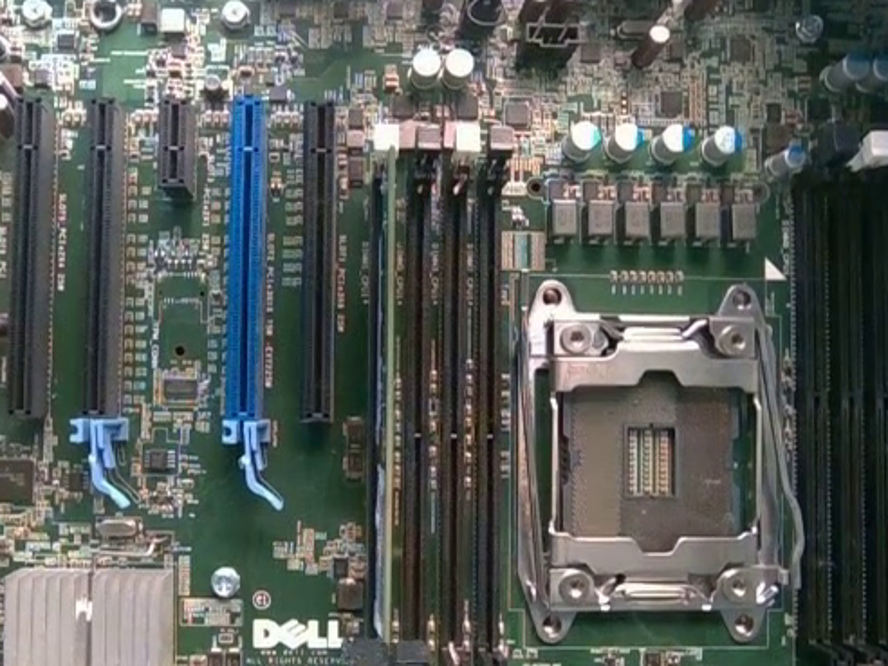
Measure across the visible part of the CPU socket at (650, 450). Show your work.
True size ≈ 8.4 cm
Opposite edges: (650, 316), (650, 610)
Size in the image = 610 − 316 = 294 px
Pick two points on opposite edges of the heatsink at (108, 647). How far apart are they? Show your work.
True size ≈ 4.5 cm
Opposite edges: (4, 647), (174, 647)
Size in the image = 174 − 4 = 170 px
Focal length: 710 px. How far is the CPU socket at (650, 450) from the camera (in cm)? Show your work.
Distance from the camera = focal length × true size / size in the image = 710 × 8.4 / 294 = 20.3 cm
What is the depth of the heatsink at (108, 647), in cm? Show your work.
Distance from the camera = focal length × true size / size in the image = 710 × 4.5 / 170 = 18.8 cm
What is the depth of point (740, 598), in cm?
19.9
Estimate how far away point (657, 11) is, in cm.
21.1
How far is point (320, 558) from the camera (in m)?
0.20
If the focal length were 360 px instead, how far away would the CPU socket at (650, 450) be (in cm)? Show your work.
Distance from the camera = focal length × true size / size in the image = 360 × 8.4 / 294 = 10.3 cm
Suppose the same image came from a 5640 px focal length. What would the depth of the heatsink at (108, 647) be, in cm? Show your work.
Distance from the camera = focal length × true size / size in the image = 5640 × 4.5 / 170 = 149.3 cm
